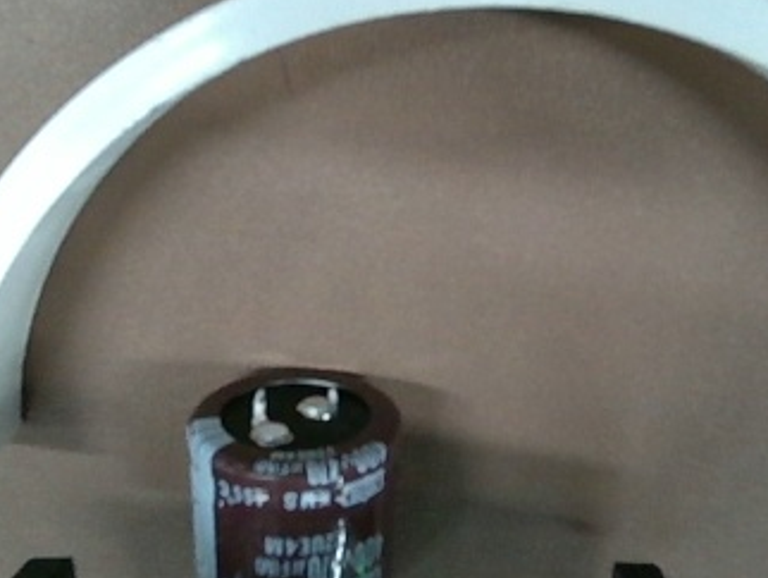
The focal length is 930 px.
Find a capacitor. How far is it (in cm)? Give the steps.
Position in the image: (289, 445)
Edge pixels: (196, 554), (387, 554)
Apparent span = 387 - 196 = 191 px
Actual span ≈ 2.7 cm
Depth = focal length · actual span / apparent span = 930 · 2.7 / 191 = 13.1 cm
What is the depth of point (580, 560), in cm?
15.5
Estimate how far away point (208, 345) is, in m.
0.146
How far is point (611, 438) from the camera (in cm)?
14.7
